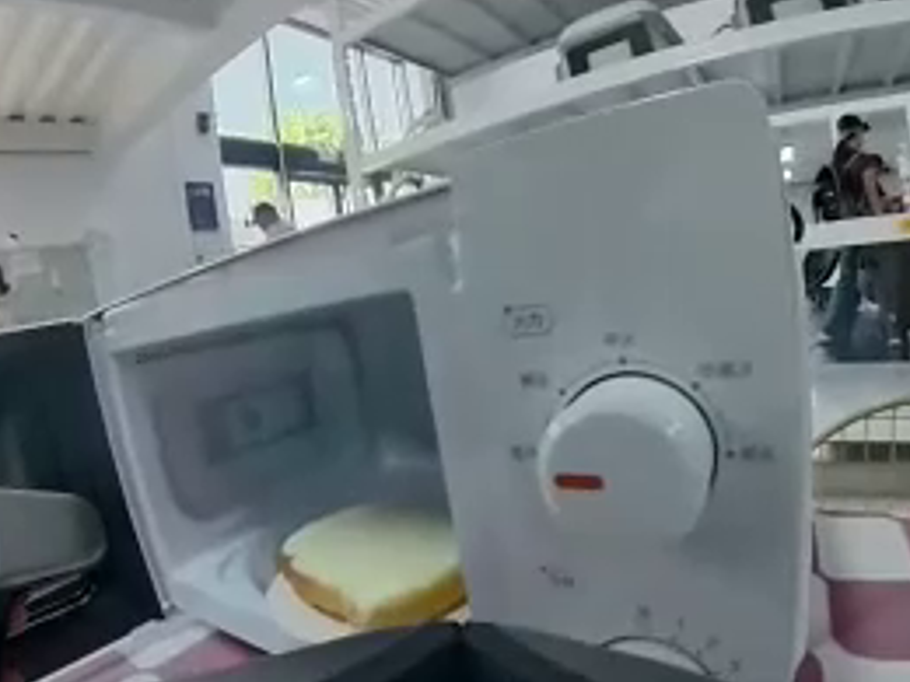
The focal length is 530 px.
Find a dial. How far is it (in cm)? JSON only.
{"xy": [621, 456], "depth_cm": 10.5}
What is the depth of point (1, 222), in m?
2.853
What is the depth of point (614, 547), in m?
0.126
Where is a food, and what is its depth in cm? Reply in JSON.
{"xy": [372, 561], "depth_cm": 25.4}
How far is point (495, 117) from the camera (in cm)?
131.4
